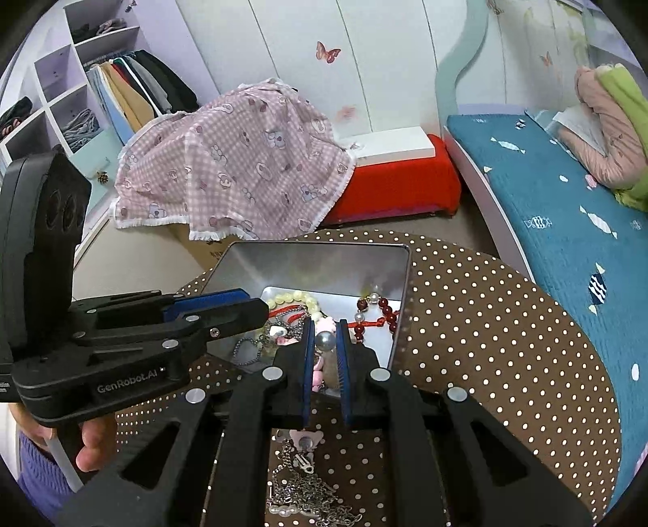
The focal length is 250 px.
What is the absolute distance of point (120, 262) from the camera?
694 millimetres

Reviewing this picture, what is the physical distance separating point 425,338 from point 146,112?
4.084 feet

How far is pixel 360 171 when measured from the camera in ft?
3.413

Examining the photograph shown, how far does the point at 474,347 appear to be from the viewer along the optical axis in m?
0.150

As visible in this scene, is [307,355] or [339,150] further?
[339,150]

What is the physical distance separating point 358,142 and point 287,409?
4.188ft

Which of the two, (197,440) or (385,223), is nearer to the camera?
(197,440)

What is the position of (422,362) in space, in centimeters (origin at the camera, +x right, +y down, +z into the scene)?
(6.9, 6.9, 15.8)

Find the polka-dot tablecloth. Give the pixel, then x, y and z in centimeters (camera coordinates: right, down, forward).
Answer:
[486, 324], at (12.3, 4.5, 15.7)

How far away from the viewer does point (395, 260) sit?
0.154 m

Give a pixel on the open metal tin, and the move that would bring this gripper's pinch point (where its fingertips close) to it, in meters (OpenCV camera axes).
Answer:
[324, 260], offset (-0.001, -0.040, 0.049)

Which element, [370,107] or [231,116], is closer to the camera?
[231,116]

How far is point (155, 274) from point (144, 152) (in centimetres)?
52.5

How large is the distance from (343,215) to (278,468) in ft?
3.824

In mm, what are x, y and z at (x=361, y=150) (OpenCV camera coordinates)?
(173, -534, 1078)

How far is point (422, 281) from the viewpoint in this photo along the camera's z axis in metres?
0.200

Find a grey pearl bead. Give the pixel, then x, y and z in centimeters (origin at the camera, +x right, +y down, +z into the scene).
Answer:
(325, 341), at (0.1, 4.3, 13.6)

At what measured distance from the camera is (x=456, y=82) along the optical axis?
863 millimetres

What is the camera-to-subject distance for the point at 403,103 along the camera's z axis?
3.422 ft

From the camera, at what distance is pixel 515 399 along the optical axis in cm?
11.3
